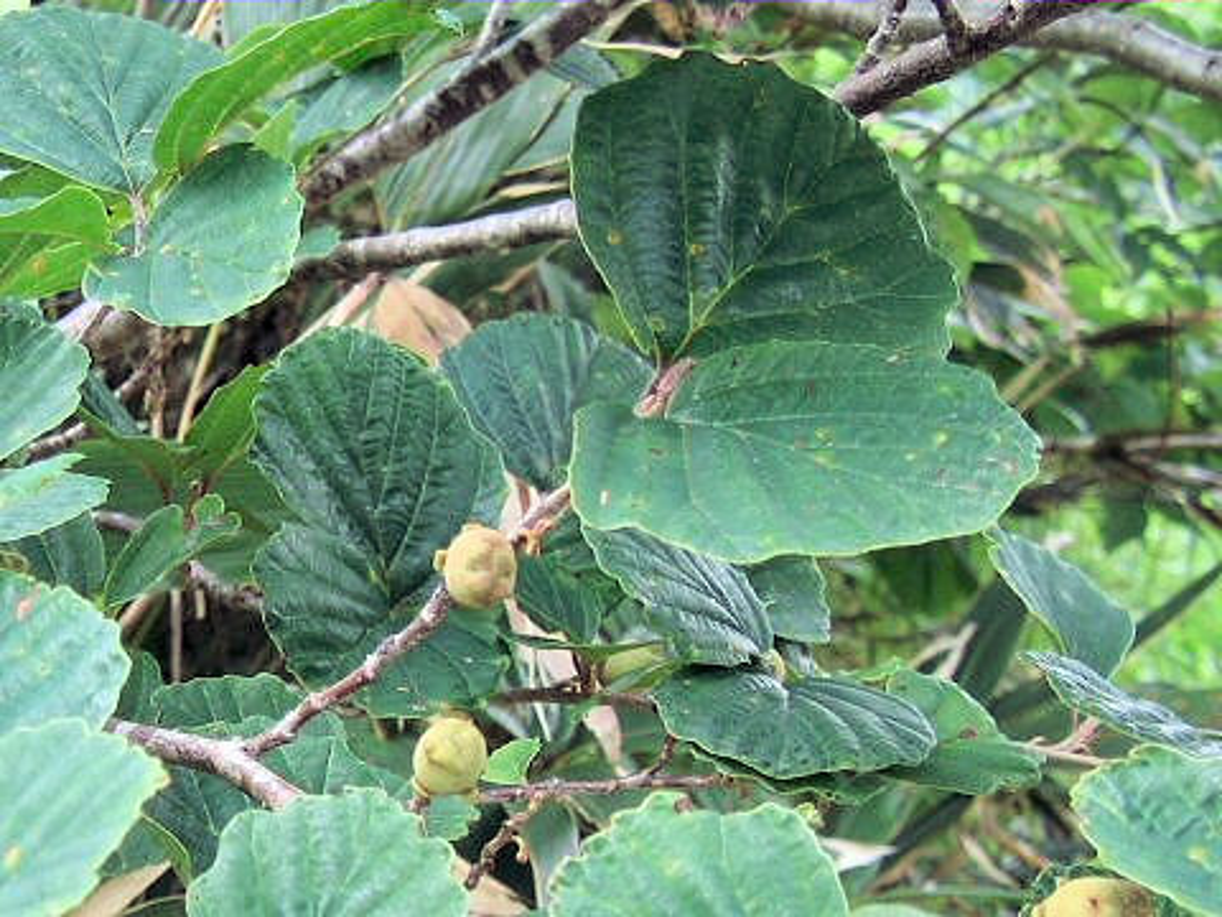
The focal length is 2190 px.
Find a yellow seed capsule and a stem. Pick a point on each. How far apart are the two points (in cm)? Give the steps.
Yellow seed capsule: pixel (449, 757), depth ≈ 33.1 cm
Stem: pixel (602, 785), depth ≈ 37.5 cm
Offset in the image plane ≈ 2.5 cm
Depth offset = 37.5 - 33.1 = 4.4 cm
Straight-line distance = sqrt(offset in the image plane^2 + depth offset^2) = sqrt(2.5^2 + 4.4^2) = 5.1 cm
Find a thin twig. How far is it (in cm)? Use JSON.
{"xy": [393, 643], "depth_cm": 34.7}
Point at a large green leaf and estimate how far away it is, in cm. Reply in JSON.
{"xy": [805, 454], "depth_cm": 34.1}
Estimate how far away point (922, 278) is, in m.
0.38
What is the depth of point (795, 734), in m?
0.36
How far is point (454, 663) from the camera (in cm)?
38.6
